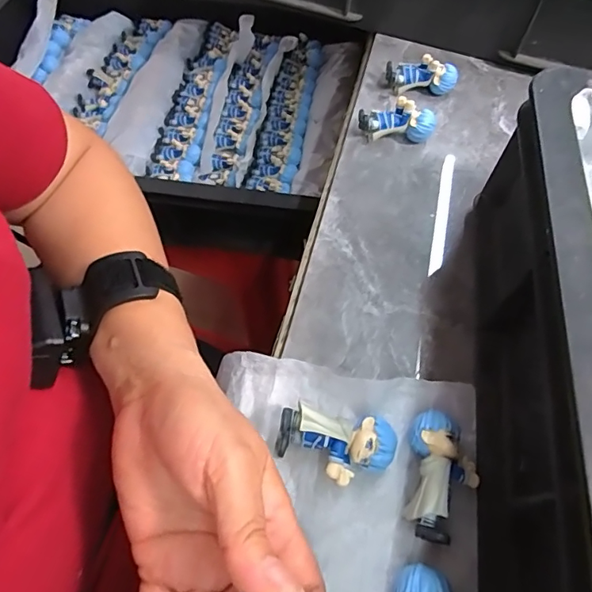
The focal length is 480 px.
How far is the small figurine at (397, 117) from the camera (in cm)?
39.0
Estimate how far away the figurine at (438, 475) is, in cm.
24.4
